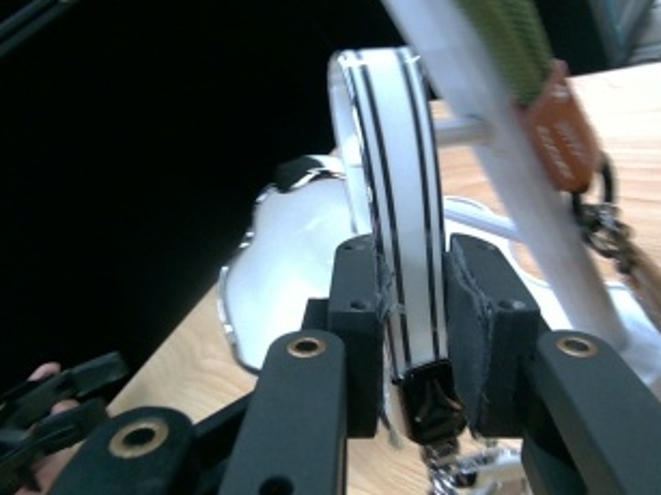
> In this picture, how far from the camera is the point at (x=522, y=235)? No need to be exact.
I'd say 6 in.
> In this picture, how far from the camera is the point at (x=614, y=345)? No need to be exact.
I'd say 7 in.
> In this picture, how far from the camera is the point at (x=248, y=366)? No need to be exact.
I'd say 10 in.
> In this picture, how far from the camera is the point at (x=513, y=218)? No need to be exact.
I'd say 6 in.
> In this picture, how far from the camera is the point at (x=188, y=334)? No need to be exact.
I'd say 19 in.
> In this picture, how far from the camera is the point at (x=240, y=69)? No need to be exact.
I'd say 29 in.
